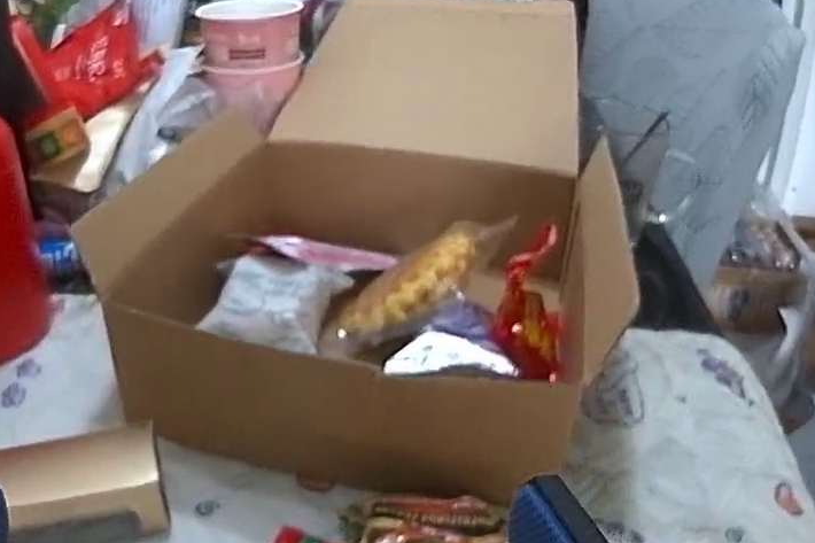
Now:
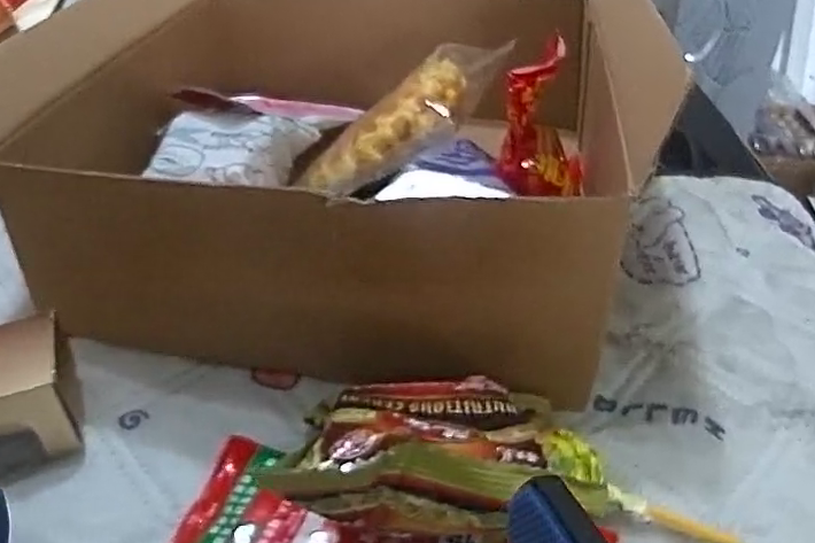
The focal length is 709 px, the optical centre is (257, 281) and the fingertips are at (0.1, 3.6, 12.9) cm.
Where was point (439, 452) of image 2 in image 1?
out of view
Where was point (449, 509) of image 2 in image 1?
out of view
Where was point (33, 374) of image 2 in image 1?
[139, 473]
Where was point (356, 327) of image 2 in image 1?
[379, 453]
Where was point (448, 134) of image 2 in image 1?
[457, 304]
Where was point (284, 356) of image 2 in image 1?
[322, 468]
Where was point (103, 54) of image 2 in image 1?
[183, 206]
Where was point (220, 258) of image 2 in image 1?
[286, 398]
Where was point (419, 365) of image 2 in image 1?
[422, 482]
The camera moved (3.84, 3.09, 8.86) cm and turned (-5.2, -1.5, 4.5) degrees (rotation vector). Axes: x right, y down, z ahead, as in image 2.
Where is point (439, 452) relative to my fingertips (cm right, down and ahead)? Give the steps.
Match in image 1: out of view, so can't triangulate
Depth ≈ 16.2 cm
Right of the camera ≈ 4.4 cm
Down from the camera ≈ 4.1 cm
From the fingertips = (right, down, depth) − fingertips = (4.4, 4.1, 16.2) − (0.1, 3.6, 12.9) = (4.3, 0.5, 3.3) cm
Between the fingers? no
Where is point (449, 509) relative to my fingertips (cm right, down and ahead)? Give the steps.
Match in image 1: out of view, so can't triangulate
Depth ≈ 16.3 cm
Right of the camera ≈ 4.7 cm
Down from the camera ≈ 5.6 cm
From the fingertips = (right, down, depth) − fingertips = (4.7, 5.6, 16.3) − (0.1, 3.6, 12.9) = (4.6, 2.0, 3.4) cm
Between the fingers? no
